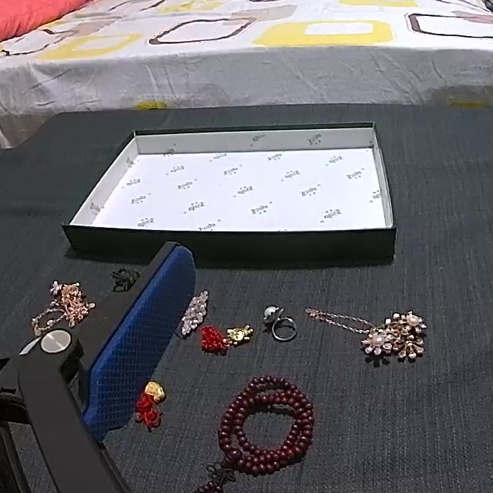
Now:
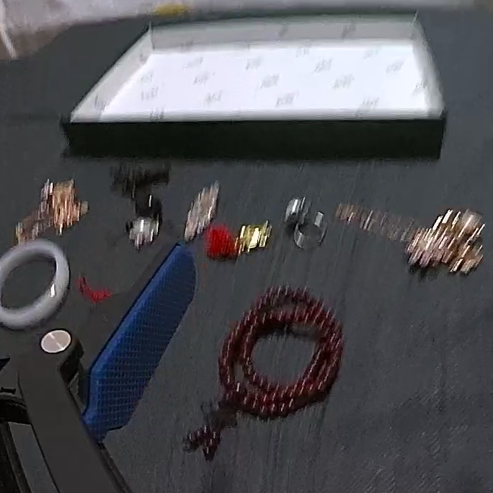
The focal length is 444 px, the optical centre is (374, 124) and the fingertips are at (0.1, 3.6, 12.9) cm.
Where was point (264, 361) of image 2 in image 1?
[253, 432]
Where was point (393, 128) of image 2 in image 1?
[352, 237]
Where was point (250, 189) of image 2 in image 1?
[233, 292]
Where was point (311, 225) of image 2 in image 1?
[285, 325]
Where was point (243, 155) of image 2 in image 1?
[226, 262]
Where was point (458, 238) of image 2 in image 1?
[404, 333]
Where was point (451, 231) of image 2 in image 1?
[399, 328]
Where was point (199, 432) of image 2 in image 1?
[206, 486]
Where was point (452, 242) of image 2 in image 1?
[400, 336]
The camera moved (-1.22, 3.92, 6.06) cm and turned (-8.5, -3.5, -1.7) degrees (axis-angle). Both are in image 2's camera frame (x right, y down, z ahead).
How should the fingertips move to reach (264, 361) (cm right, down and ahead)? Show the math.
Match in image 1: (253, 432)
Lens distortion: too large to triangulate
Depth ≈ 19.3 cm
Right of the camera ≈ -5.5 cm
Down from the camera ≈ 11.8 cm
Offset = (right, down, depth) − fingertips = (-5.5, 11.8, 19.3) − (0.1, 3.6, 12.9) = (-5.6, 8.2, 6.4) cm
Would the fingertips close on that exact spot? no
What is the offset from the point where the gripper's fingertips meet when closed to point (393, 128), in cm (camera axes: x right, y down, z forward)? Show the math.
Match in image 1: (352, 237)
Lens distortion: too large to triangulate
Depth ≈ 32.0 cm
Right of the camera = (x − centre x) × depth ÷ focal length = (393 − 374) × 32.0 ÷ 444 = 1.4 cm
Down from the camera = (y − centre y) × depth ÷ focal length = (128 − 124) × 32.0 ÷ 444 = 0.3 cm
Offset = (right, down, depth) − fingertips = (1.4, 0.3, 32.0) − (0.1, 3.6, 12.9) = (1.3, -3.3, 19.1) cm
Would the fingertips close on that exact spot? no
